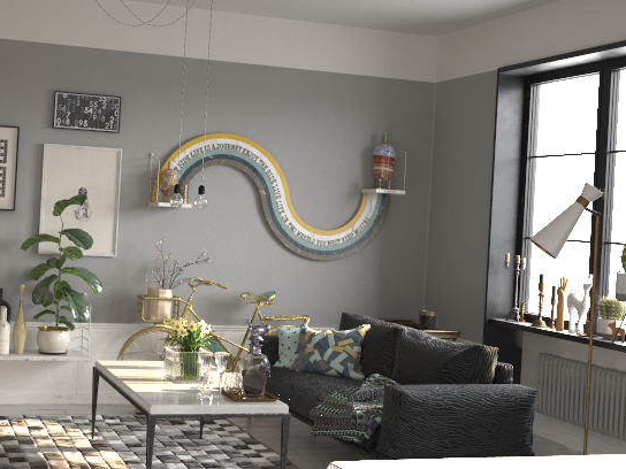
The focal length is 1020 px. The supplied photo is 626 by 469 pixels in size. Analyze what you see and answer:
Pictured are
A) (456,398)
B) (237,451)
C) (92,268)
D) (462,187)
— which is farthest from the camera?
(462,187)

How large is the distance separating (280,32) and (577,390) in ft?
11.2

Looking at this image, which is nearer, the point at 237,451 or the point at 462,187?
the point at 237,451

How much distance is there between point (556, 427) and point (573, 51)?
2580 millimetres

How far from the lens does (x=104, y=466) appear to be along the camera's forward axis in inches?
218

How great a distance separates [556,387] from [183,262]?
2.81 meters

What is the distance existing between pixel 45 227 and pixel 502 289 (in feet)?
11.0

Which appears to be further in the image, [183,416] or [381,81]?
[381,81]

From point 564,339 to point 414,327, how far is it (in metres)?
1.46

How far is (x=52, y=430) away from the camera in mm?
6341

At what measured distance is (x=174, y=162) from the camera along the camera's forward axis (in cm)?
759

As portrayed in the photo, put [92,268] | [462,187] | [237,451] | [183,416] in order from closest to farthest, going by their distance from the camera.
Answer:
[183,416] → [237,451] → [92,268] → [462,187]

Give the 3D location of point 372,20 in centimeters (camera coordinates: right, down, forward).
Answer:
(45, -164, 785)

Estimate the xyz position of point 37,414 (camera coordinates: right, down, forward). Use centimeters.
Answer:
(-190, 124, 689)

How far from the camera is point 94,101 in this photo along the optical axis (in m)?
7.35

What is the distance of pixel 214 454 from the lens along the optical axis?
19.8 ft

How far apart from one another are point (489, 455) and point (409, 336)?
112 centimetres

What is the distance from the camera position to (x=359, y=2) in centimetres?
725

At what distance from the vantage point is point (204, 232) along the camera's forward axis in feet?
25.4

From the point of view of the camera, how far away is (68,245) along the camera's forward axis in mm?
7312

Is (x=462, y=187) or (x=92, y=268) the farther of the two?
(x=462, y=187)

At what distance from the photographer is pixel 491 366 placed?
585 centimetres

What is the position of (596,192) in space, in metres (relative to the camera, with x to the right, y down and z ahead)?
(1.41, -0.21, 5.24)
